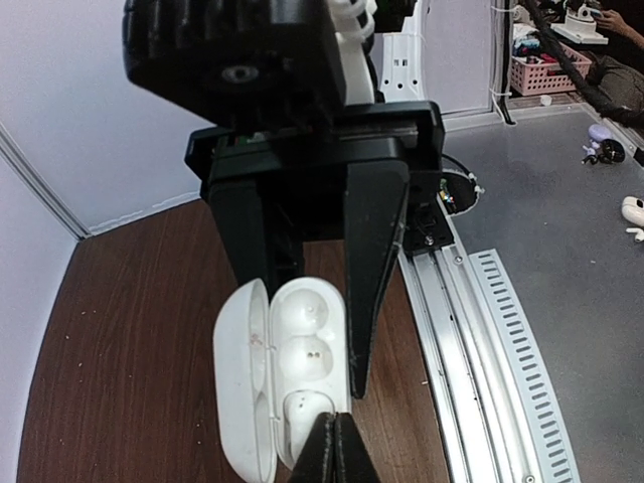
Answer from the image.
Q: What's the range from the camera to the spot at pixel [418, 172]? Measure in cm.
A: 12.4cm
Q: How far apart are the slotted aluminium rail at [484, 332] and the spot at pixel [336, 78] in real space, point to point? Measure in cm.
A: 35.7cm
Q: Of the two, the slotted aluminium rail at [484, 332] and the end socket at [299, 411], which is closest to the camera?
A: the end socket
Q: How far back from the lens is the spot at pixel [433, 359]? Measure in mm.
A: 347mm
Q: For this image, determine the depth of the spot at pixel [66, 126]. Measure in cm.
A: 50.6cm
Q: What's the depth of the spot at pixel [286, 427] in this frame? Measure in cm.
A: 9.4cm
